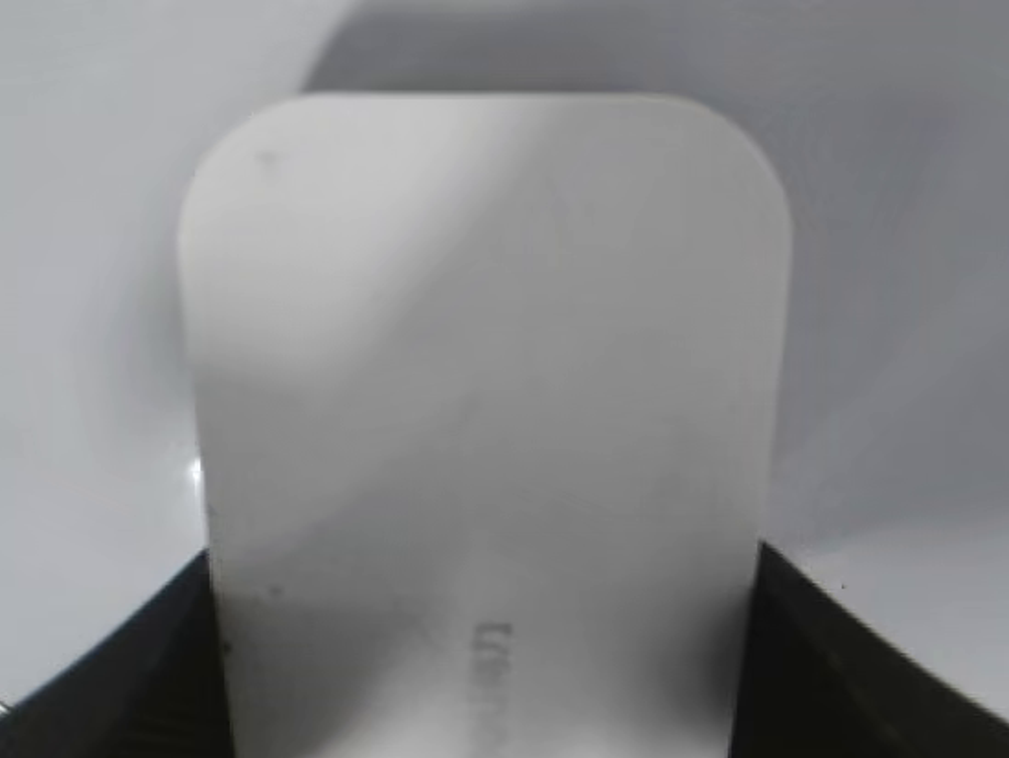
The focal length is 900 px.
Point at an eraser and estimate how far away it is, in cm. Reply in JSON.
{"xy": [489, 462], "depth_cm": 9.6}
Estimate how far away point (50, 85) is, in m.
0.123
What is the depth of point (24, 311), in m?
0.136
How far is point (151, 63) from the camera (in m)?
0.120
